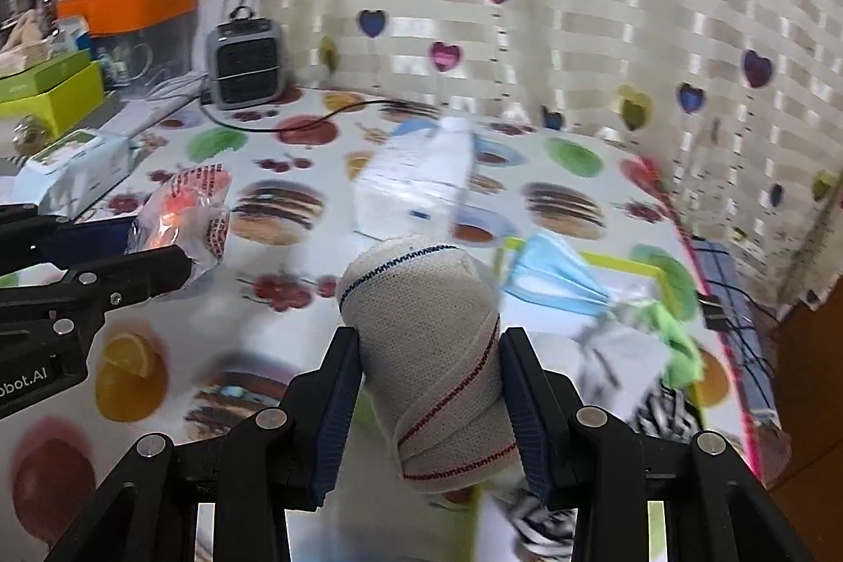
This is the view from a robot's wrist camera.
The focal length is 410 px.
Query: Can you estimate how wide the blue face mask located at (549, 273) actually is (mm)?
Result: 48
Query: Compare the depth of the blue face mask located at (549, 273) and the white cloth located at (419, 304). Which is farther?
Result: blue face mask
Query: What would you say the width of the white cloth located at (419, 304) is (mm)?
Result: 39
